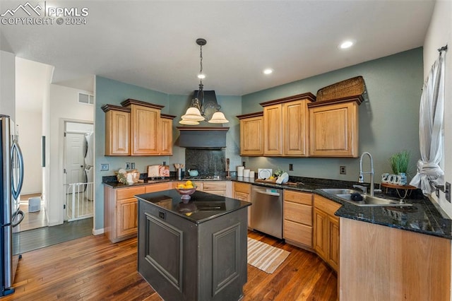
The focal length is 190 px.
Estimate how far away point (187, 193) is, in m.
2.071
